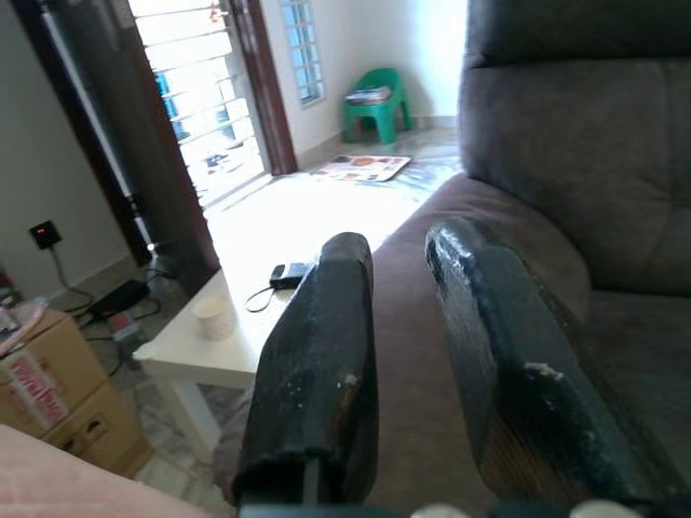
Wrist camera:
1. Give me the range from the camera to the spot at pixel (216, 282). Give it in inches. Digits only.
39.9
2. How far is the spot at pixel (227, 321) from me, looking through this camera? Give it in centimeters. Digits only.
83.0
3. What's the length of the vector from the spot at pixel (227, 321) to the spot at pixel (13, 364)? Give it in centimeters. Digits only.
38.9
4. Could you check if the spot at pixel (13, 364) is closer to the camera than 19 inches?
Nope
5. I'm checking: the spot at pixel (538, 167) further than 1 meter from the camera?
Nope
